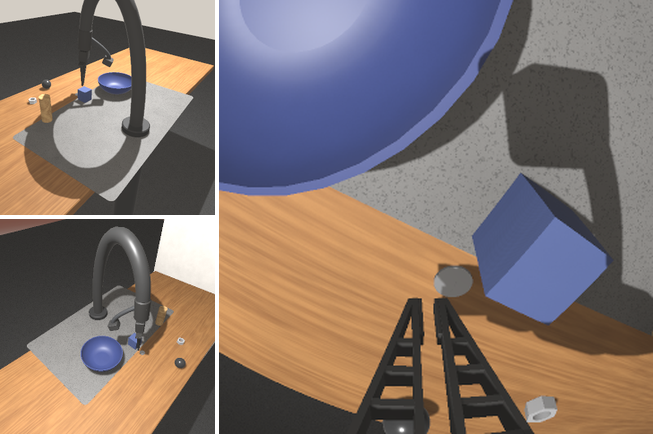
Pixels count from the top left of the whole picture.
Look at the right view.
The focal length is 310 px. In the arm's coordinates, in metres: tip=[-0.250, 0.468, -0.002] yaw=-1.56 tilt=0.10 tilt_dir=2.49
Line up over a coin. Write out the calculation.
Coin: at (453, 280)
Spot straight below the gripper: (428, 253)
Offset right in the picture ≈ 0.015 m
Offset up in the picture ≈ -0.016 m
Picture right, in the arm's axes = (cos(yaw), sin(yaw)) = (cos(-1.56), sin(-1.56)) = (0.011, -1.000)
Picture up, in the arm's axes = (-sin(yaw), cos(yaw)) = (1.000, 0.011)
Move = offset right * picture right + offset up * picture up = 0.015 * (0.011, -1.000) + (-0.016) * (1.000, 0.011) = (-0.016, -0.015) m
Target = tip + move = (-0.250, 0.468) + (-0.016, -0.015) = (-0.266, 0.453) m
Distance to move = sqrt((-0.016)^2 + (-0.015)^2) = 0.022 m
Lined up already (within 0.02 m)? 0.022 >= 0.02, so no
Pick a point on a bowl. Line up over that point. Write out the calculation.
Bowl: at (294, 58)
Spot straight below the gripper: (428, 253)
Offset right in the picture ≈ -0.059 m
Offset up in the picture ≈ 0.094 m
Picture right, in the arm's axes = (cos(yaw), sin(yaw)) = (cos(-1.56), sin(-1.56)) = (0.011, -1.000)
Picture up, in the arm's axes = (-sin(yaw), cos(yaw)) = (1.000, 0.011)
Move = offset right * picture right + offset up * picture up = -0.059 * (0.011, -1.000) + 0.094 * (1.000, 0.011) = (0.093, 0.060) m
Target = tip + move = (-0.250, 0.468) + (0.093, 0.060) = (-0.157, 0.528) m
Distance to move = sqrt(0.093^2 + 0.060^2) = 0.111 m
Lined up already (within 0.02 m)? 0.111 >= 0.02, so no
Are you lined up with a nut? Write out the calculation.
Nut: at (540, 406)
Spot straight below the gripper: (428, 253)
Offset right in the picture ≈ 0.104 m
Offset up in the picture ≈ -0.150 m
Picture right, in the arm's axes = (cos(yaw), sin(yaw)) = (cos(-1.56), sin(-1.56)) = (0.011, -1.000)
Picture up, in the arm's axes = (-sin(yaw), cos(yaw)) = (1.000, 0.011)
Move = offset right * picture right + offset up * picture up = 0.104 * (0.011, -1.000) + (-0.150) * (1.000, 0.011) = (-0.149, -0.106) m
Target = tip + move = (-0.250, 0.468) + (-0.149, -0.106) = (-0.399, 0.362) m
Distance to move = sqrt((-0.149)^2 + (-0.106)^2) = 0.183 m
Lined up (within 0.02 m)? 0.183 >= 0.02, so no
